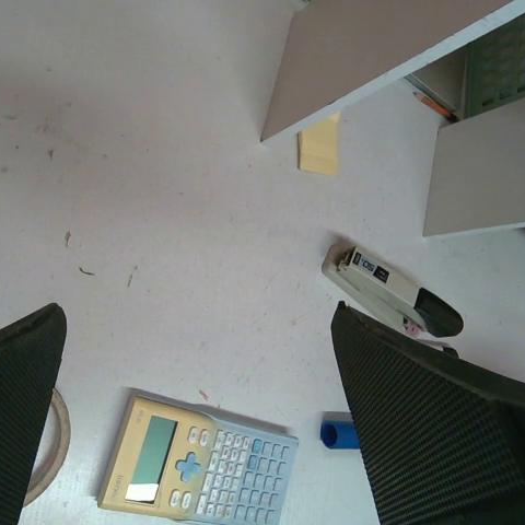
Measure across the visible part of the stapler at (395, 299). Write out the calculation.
Physical size ≈ 15.1 cm
Edges: (327, 255), (452, 336)
Apparent size = √((452 - 327)² + (336 - 255)²) = 149 px
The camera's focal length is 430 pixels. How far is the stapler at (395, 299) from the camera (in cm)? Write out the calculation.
Distance from the camera = focal length · physical size / apparent size = 430 · 15.1 / 149 = 43.6 cm
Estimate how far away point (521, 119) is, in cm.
45.2
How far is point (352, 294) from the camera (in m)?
0.437
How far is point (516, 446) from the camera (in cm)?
6.3
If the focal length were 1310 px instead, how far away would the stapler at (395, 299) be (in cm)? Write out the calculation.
Distance from the camera = focal length · physical size / apparent size = 1310 · 15.1 / 149 = 132.8 cm
